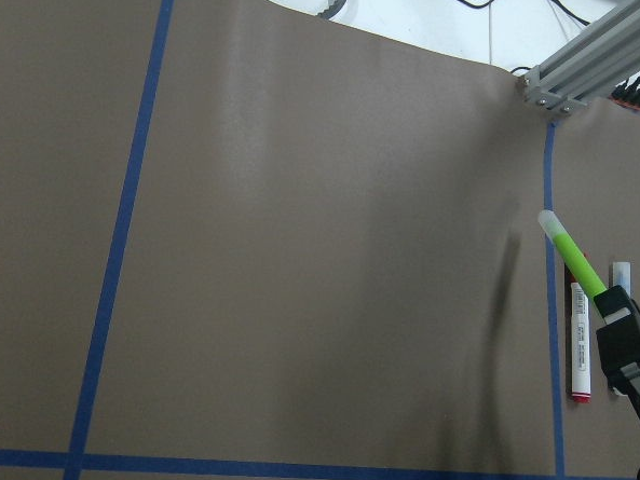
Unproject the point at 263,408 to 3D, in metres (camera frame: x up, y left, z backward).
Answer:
(-0.128, 0.043, -0.380)

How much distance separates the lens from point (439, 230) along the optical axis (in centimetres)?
46.7

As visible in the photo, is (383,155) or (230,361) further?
(383,155)

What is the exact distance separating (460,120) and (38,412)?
0.44 metres

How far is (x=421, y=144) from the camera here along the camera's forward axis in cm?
48.2

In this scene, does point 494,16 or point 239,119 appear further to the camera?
point 494,16

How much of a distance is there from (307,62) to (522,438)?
39.1 cm

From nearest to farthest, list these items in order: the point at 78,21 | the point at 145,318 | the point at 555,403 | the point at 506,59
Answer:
the point at 145,318, the point at 78,21, the point at 555,403, the point at 506,59

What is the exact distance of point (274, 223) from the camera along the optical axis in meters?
0.42

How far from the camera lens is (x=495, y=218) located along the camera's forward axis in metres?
0.49

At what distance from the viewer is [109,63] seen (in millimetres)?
404

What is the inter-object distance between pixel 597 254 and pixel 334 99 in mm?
315

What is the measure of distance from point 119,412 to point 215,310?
0.10m

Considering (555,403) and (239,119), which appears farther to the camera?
(555,403)

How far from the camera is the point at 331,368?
1.324 ft

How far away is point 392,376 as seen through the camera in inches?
16.47

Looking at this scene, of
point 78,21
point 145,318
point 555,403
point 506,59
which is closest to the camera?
point 145,318

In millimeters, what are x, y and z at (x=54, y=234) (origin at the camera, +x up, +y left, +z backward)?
(4, 193, -362)

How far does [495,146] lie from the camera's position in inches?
20.10

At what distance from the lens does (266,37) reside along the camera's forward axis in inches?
17.89

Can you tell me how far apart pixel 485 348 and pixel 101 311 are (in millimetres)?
323

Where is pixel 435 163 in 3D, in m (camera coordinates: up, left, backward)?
(0.074, -0.111, -0.482)

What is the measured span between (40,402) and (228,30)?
1.090ft
